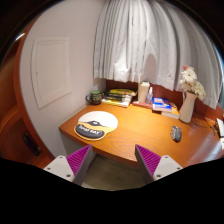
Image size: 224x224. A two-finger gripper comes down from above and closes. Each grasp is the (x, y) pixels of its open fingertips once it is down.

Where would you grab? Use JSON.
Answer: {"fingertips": [[170, 134], [181, 137]]}

